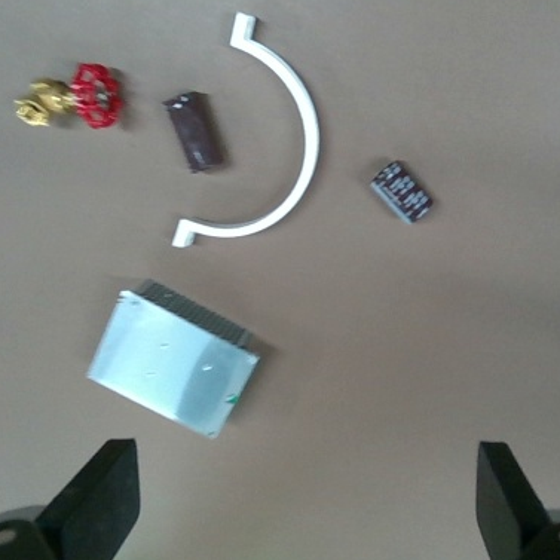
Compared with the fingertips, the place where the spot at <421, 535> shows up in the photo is lower.
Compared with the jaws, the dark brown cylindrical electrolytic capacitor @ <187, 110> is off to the left.
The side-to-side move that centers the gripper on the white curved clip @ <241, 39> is 7.0 centimetres left.
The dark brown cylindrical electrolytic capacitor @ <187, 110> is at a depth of 46.0 centimetres.
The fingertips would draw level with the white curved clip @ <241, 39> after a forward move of 30.3 centimetres.
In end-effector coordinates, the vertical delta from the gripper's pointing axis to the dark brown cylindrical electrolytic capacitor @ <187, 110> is 15.1 centimetres up.
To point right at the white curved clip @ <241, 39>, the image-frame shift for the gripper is up.
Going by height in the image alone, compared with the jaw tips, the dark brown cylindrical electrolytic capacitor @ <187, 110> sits higher.
